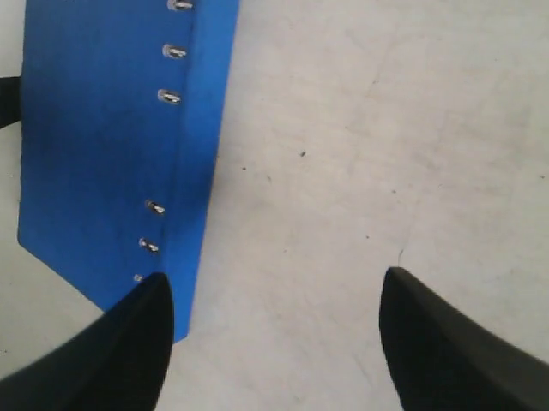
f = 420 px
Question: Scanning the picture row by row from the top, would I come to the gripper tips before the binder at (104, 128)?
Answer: no

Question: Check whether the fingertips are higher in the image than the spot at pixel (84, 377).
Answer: yes

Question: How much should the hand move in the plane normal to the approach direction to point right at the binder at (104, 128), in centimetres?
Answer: 8.6 left; 2.7 up

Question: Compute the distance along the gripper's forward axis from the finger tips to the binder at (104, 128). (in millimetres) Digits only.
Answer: 112

